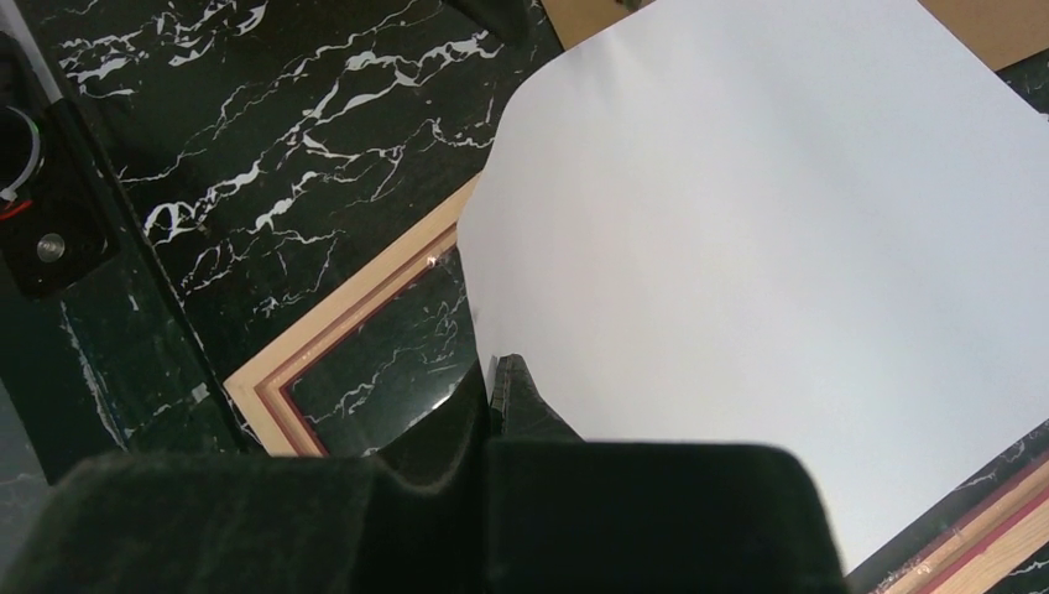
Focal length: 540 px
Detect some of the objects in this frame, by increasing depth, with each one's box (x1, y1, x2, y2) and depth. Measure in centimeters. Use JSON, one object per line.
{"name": "wooden picture frame", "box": [872, 453, 1049, 594], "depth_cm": 27.3}
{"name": "wooden picture frame", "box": [224, 177, 477, 455], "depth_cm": 31.6}

